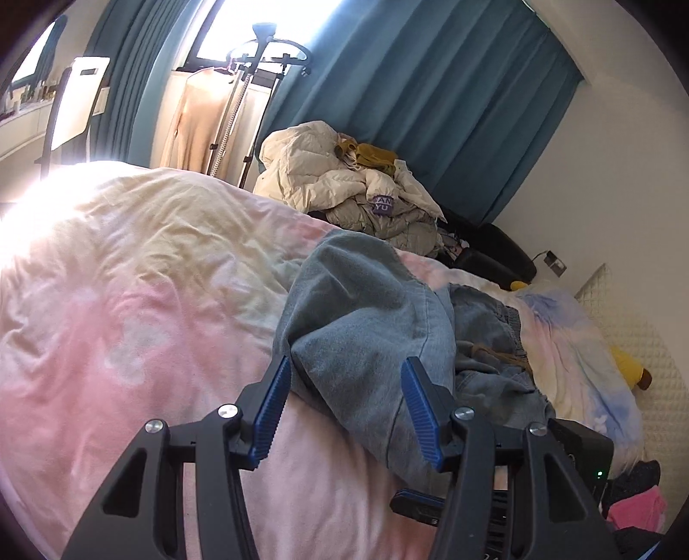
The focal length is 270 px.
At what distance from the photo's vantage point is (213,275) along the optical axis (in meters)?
0.30

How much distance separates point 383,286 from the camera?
33.9 cm

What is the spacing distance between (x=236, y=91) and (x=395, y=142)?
88.3 cm

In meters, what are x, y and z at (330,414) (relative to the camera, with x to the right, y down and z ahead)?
(-0.014, 0.124, 0.254)

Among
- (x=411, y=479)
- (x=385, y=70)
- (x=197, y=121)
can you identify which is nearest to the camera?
(x=411, y=479)

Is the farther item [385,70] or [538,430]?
[385,70]

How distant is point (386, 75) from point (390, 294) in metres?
1.34

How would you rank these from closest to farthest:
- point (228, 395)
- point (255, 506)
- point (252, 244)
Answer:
point (255, 506)
point (228, 395)
point (252, 244)

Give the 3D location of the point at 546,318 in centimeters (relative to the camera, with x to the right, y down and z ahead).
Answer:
(83.0, 9.8, 84.6)

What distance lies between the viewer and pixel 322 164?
0.96 m

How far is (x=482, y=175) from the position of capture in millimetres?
1499

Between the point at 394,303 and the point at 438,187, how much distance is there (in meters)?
1.51

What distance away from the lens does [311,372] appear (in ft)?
0.77

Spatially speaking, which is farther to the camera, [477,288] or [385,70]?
[385,70]

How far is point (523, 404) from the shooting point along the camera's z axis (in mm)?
363

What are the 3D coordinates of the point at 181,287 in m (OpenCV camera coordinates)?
(-0.183, -0.008, 0.259)

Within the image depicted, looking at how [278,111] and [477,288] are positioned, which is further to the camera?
[278,111]

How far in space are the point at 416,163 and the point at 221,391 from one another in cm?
157.6

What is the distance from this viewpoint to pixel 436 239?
122.2 centimetres

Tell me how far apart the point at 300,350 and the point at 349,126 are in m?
1.36

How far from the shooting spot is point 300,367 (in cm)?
25.1

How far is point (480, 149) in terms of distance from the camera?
4.449ft

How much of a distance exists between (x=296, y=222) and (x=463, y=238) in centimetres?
166.6
